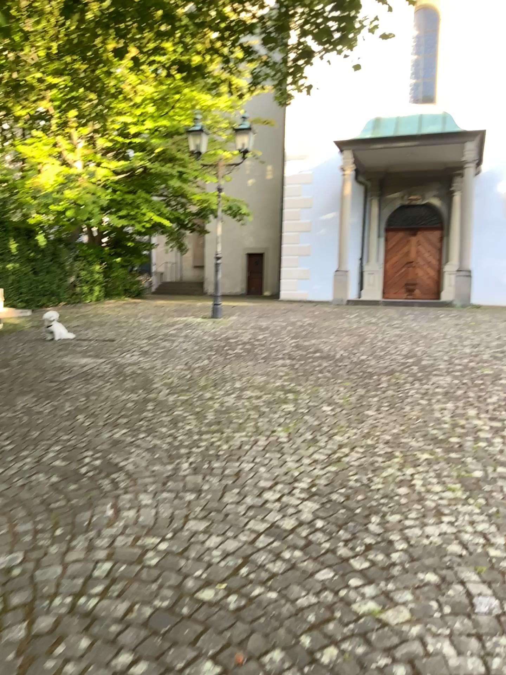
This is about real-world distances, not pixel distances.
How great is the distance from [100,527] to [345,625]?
118 cm

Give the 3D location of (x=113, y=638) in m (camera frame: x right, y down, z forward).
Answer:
(-0.45, 0.99, 1.80)

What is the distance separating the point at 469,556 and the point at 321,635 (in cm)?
75

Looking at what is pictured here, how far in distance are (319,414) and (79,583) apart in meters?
2.33

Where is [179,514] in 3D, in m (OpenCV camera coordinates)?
(-0.33, 0.84, 2.56)

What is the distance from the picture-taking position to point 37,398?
4789 mm

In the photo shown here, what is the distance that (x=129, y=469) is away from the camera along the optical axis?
3.10m

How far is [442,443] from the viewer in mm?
3418

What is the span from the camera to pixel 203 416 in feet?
13.4

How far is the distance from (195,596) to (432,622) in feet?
2.62

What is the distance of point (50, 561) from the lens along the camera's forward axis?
7.27ft

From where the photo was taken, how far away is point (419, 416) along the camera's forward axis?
3.98 meters

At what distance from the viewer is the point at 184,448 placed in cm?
342

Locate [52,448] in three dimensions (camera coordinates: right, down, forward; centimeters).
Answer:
(-124, 74, 349)

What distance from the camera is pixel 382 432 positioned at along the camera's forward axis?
367 centimetres

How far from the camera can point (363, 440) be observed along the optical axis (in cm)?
352
